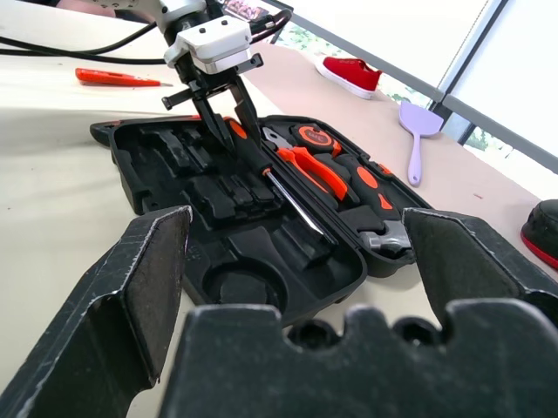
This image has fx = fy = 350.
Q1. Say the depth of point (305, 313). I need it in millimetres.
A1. approx. 224 millimetres

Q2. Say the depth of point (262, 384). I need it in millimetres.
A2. approx. 40 millimetres

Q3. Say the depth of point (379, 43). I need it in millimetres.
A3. approx. 894 millimetres

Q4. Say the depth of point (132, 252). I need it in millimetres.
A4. approx. 66 millimetres

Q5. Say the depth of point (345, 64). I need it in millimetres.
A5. approx. 726 millimetres

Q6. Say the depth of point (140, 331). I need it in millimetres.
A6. approx. 63 millimetres

